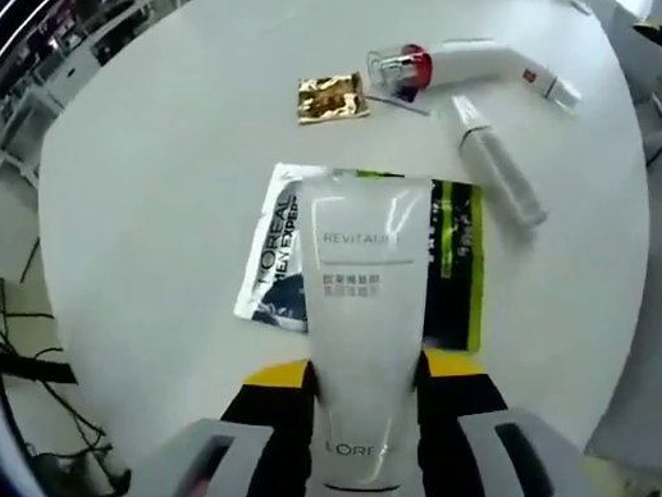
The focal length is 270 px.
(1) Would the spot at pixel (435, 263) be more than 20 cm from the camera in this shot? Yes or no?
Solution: No.
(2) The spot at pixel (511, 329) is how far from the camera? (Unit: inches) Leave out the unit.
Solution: 5.8
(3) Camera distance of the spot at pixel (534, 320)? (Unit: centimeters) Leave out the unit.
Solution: 14.6
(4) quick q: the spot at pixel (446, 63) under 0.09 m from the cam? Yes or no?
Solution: No.
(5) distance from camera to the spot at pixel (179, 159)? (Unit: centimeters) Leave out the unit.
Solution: 23.1
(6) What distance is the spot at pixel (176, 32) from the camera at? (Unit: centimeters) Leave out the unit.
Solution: 39.3
